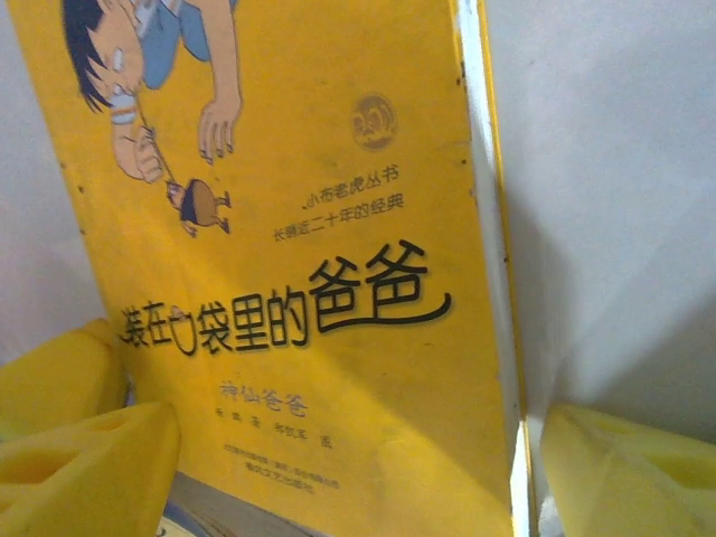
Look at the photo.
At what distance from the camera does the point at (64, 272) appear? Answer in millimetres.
190 millimetres
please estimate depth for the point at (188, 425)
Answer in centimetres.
14.9 centimetres
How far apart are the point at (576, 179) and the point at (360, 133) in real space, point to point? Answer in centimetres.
4.0 centimetres
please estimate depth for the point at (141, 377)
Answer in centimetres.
15.9 centimetres
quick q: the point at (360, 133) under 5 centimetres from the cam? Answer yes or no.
no
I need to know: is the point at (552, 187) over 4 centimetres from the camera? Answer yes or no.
yes
